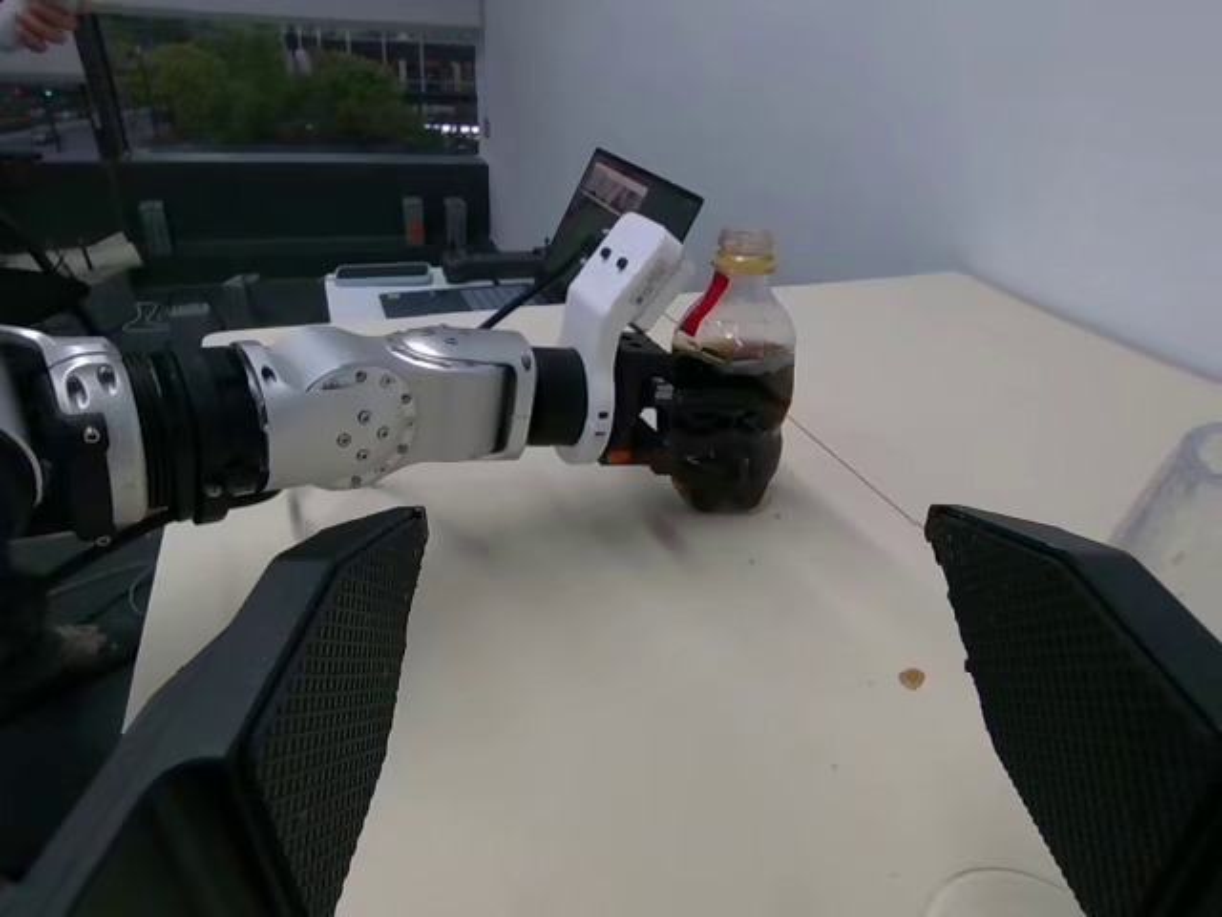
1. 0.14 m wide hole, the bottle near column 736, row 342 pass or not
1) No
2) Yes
2
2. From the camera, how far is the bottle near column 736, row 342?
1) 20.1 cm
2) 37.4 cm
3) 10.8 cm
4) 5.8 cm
2
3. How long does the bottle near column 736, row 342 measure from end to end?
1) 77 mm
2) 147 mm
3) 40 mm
2
